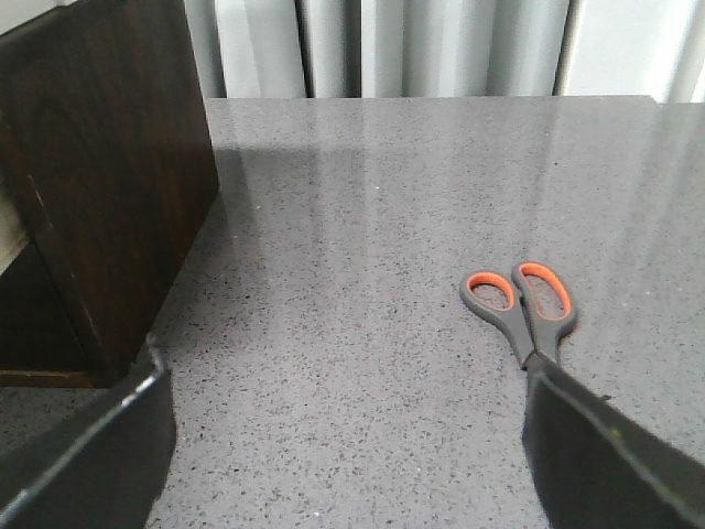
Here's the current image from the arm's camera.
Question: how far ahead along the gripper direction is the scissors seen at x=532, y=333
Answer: 21.9 centimeters.

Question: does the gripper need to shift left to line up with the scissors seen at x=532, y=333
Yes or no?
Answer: No.

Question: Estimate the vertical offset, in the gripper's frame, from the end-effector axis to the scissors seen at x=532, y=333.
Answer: Down 10.6 centimeters.

